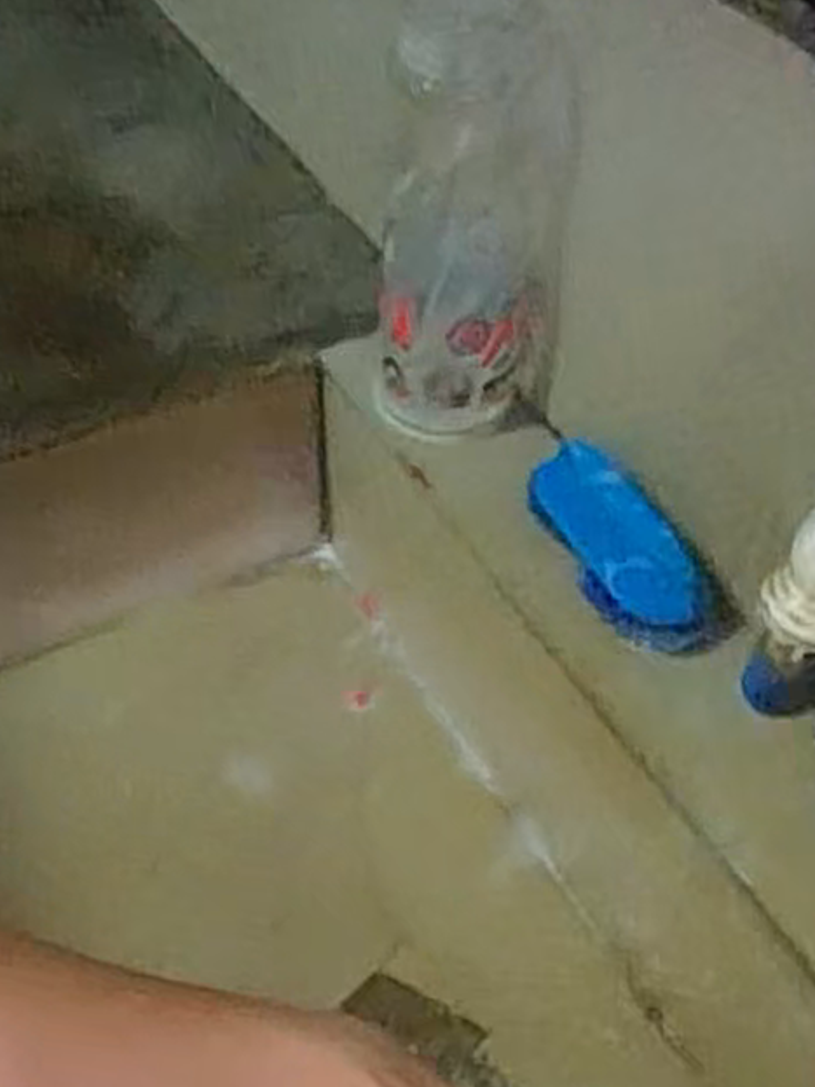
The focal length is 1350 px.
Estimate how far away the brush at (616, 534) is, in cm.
72.8
